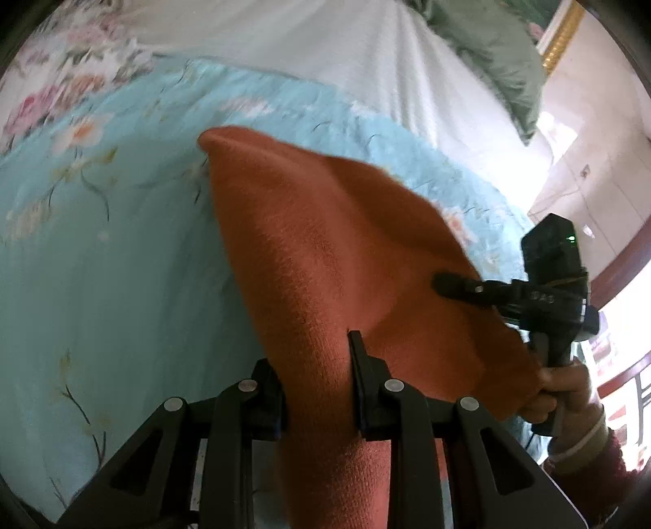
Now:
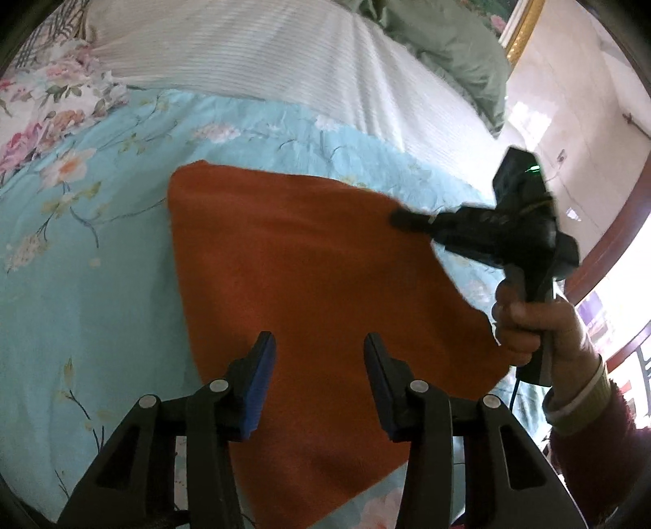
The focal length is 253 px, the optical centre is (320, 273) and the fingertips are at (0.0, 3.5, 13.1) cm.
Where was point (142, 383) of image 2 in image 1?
[151, 385]
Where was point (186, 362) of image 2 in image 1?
[204, 362]
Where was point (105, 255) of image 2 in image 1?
[115, 229]
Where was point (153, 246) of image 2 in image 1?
[172, 222]
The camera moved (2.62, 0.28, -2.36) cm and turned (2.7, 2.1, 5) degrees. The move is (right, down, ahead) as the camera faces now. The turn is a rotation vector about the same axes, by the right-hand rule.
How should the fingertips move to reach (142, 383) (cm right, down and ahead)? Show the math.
Match in image 1: (151, 385)
Lens distortion: significant, but it mostly cancels in the depth
With the camera's turn undone = (151, 385) rotated by (-2.7, -2.1, -5) degrees = (145, 418)
Shift in y = 418 - 383 = 35 px
Pixels from centre = 418 - 273 = 145 px
Depth = (focal length · move down - pixels from centre · move ahead) / shift = (253 · 0.28 - 145 · (-2.36)) / 35 = (70.84 - (-342.2)) / 35 = 413.04 / 35 = 11.8 cm
Right of the camera ≈ -11.2 cm
Down from the camera ≈ 6.9 cm
From the fingertips = (right, down, depth) - fingertips = (-11.2, 6.9, 11.8) - (0.0, 3.5, 13.1) = (-11.2, 3.4, -1.3) cm
Would closing now pinch that exact spot? no
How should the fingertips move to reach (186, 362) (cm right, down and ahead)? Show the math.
Match in image 1: (204, 362)
Lens distortion: too large to triangulate
Depth by eye ≈ 14.9 cm
Right of the camera ≈ -9.3 cm
Down from the camera ≈ 6.1 cm
From the fingertips = (right, down, depth) - fingertips = (-9.3, 6.1, 14.9) - (0.0, 3.5, 13.1) = (-9.3, 2.6, 1.8) cm
Would closing now pinch that exact spot? no
